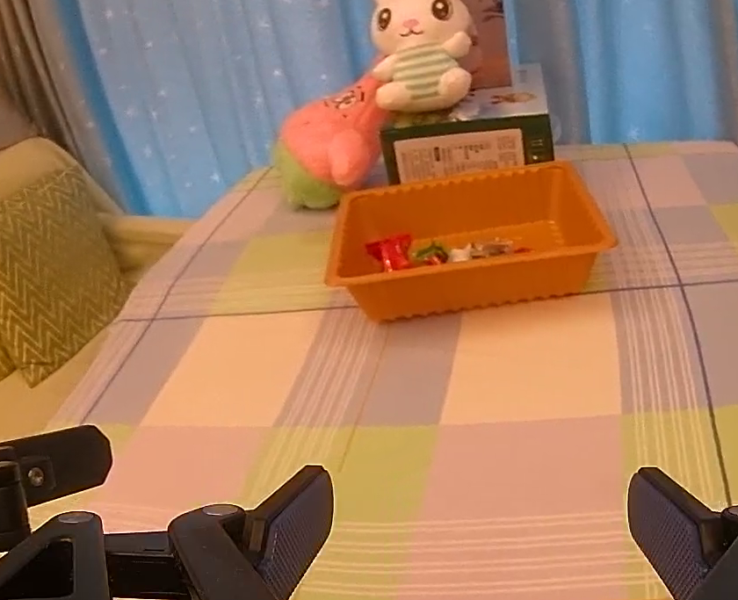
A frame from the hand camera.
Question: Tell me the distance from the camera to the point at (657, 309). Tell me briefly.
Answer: Estimated at 58.7 centimetres.

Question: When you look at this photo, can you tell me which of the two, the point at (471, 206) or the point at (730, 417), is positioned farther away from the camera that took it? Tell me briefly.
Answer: The point at (471, 206) is the more distant one.

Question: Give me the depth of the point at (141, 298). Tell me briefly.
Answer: That's 82.9 centimetres.

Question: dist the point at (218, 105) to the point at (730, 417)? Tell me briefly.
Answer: Straight line: 127.6 centimetres.

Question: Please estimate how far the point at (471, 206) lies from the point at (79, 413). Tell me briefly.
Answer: Roughly 50.4 centimetres.

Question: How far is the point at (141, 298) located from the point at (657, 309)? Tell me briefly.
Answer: 62.3 centimetres

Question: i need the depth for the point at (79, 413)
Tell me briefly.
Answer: Looks like 65.3 centimetres.

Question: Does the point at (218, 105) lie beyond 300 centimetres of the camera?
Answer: No

